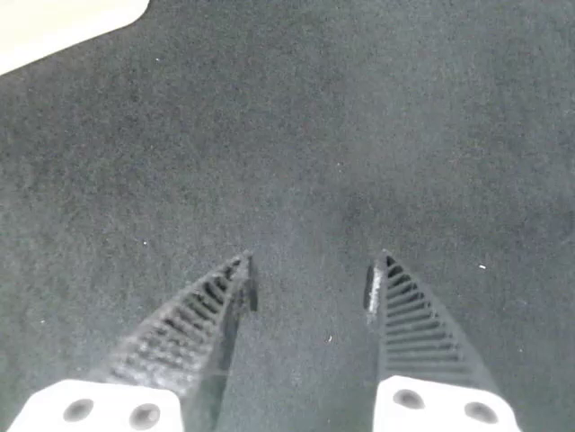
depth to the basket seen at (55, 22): 18.8 cm
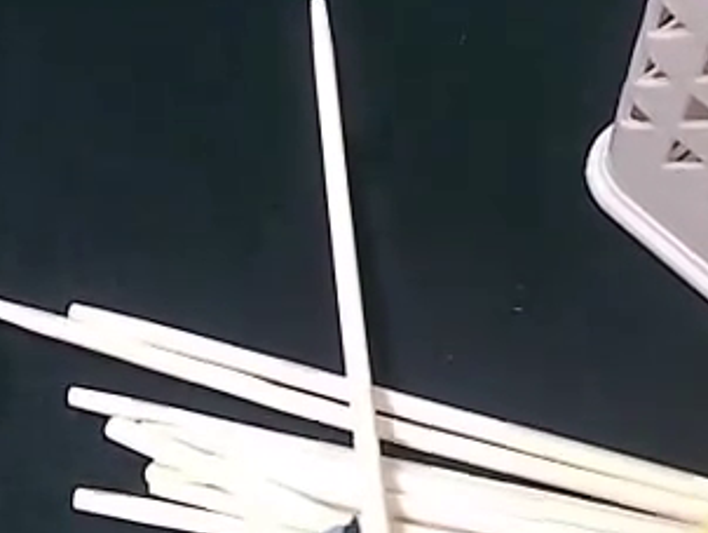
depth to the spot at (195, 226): 28.6 cm
